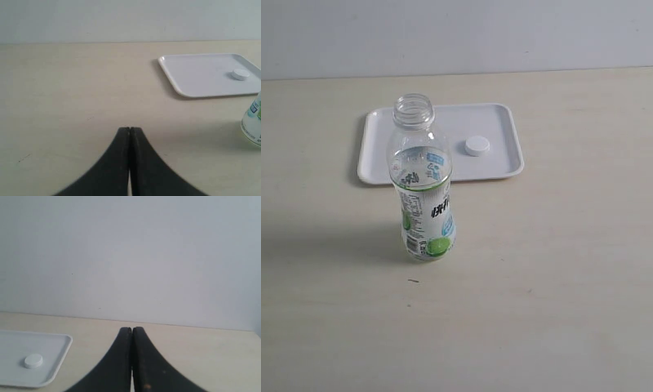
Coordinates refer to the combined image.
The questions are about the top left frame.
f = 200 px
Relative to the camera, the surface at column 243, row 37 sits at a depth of 70.8 cm.
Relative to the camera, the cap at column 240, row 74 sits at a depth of 49.7 cm.
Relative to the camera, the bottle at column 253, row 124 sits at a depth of 32.7 cm.
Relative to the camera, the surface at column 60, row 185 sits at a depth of 26.8 cm.
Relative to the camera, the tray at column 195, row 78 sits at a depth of 49.8 cm.
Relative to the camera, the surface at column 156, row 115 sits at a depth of 38.5 cm.
